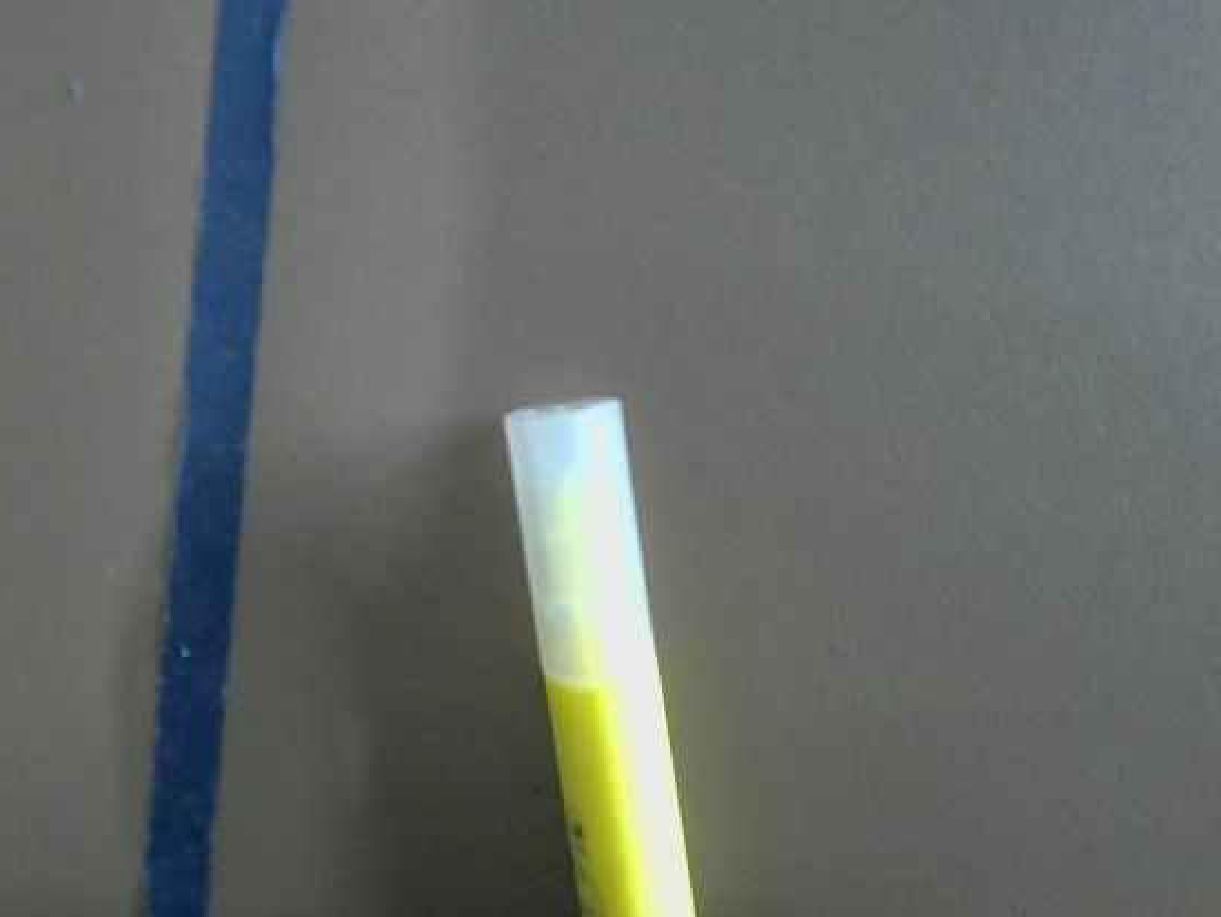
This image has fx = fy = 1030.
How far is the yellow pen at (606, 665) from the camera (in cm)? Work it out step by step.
Real size ≈ 1.5 cm
Opposite edges: (545, 674), (655, 658)
Size in pixels = √((655 − 545)² + (674 − 658)²) = 111 px
Depth = focal length × real size / size in pixels = 1030 × 1.5 / 111 = 13.9 cm
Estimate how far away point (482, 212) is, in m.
0.142
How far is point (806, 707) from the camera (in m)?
0.144
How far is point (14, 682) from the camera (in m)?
0.150
